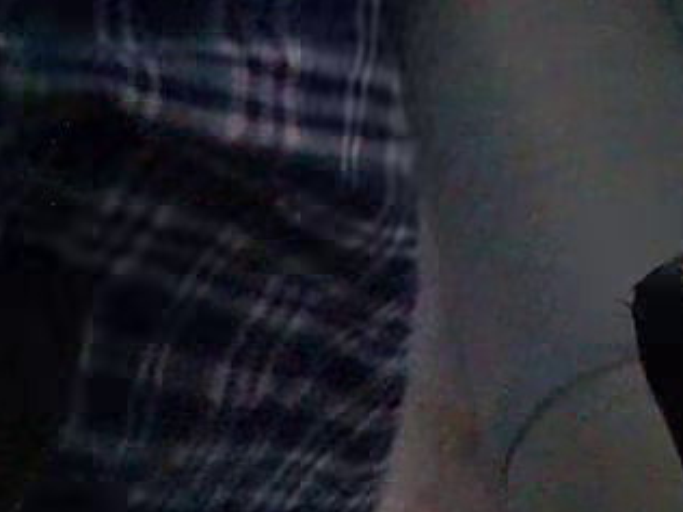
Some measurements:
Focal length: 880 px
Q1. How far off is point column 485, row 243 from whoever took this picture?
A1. ~0.579 meters.

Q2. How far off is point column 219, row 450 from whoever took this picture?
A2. ~0.126 meters.

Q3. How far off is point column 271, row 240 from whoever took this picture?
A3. ~0.118 meters.

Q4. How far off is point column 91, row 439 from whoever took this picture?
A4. ~0.110 meters.

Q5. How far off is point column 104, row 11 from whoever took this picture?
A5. ~0.091 meters.

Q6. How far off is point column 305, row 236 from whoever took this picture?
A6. ~0.120 meters.

